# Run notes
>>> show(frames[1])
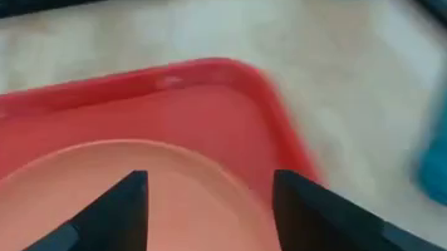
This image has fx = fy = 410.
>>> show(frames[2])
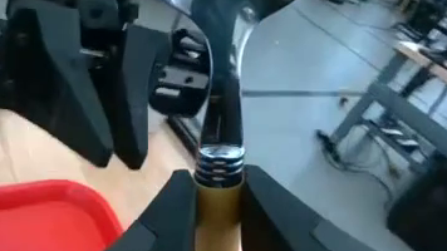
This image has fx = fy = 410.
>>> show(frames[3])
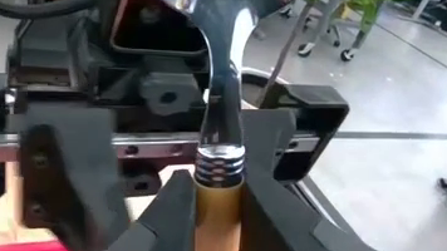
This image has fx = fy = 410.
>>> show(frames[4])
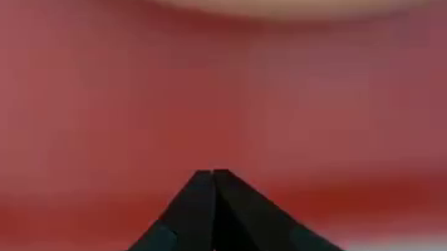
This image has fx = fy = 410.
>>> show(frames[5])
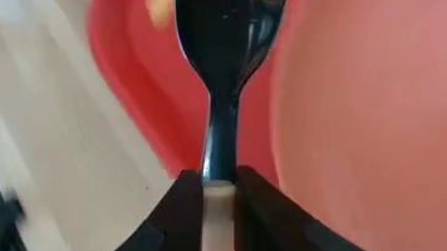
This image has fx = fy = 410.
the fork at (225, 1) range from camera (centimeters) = 9.8
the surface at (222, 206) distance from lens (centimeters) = 9.4
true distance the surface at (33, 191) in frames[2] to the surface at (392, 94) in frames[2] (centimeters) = 260.4
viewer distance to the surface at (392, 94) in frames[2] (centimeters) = 271.4
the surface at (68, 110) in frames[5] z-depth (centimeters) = 28.6
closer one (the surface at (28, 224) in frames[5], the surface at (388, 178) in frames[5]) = surface at (388, 178) in frames[5]
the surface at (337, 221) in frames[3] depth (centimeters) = 205.4
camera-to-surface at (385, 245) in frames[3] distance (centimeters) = 204.9
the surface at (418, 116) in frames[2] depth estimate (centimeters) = 263.1
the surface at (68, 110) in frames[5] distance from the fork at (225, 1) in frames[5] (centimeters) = 22.1
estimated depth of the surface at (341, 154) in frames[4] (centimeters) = 14.6
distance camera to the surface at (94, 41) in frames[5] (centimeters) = 25.6
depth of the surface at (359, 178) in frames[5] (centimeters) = 19.2
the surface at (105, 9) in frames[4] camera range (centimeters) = 13.2
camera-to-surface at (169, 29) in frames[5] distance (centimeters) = 24.7
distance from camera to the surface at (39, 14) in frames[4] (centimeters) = 13.0
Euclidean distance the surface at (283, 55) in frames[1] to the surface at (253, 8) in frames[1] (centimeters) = 9.8
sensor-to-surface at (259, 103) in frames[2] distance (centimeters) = 300.7
